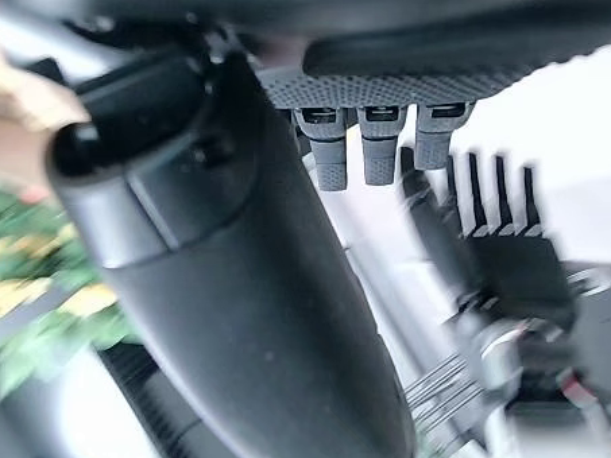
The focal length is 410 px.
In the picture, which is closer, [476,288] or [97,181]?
[97,181]

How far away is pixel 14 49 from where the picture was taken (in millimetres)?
54

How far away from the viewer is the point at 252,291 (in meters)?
0.062

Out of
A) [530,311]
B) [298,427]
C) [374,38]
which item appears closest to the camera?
[374,38]

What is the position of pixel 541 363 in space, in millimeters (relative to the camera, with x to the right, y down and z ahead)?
(162, 92, 272)

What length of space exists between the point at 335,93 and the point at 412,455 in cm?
7.8

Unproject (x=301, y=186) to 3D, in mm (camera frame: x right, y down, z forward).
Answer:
(-1, -8, 71)

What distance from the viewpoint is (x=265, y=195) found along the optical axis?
0.063 metres

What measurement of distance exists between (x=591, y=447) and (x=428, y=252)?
0.153 meters

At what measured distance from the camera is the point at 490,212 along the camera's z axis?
0.334 meters

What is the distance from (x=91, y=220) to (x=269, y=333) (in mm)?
30

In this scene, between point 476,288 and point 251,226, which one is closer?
point 251,226

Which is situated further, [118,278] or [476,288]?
[476,288]

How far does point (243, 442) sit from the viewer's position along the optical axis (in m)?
0.074

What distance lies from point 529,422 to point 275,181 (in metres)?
0.272

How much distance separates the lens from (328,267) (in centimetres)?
7.3

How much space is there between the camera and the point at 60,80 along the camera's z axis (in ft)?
0.183

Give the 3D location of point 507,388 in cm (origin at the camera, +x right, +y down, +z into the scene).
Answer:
(13.9, 10.9, 27.3)

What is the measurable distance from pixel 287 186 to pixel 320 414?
4.1 cm

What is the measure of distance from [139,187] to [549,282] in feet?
1.061

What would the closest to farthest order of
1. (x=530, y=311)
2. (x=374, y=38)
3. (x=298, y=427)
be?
(x=374, y=38) → (x=298, y=427) → (x=530, y=311)

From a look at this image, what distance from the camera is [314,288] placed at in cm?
6.9

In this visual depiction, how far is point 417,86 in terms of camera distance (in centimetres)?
7.0
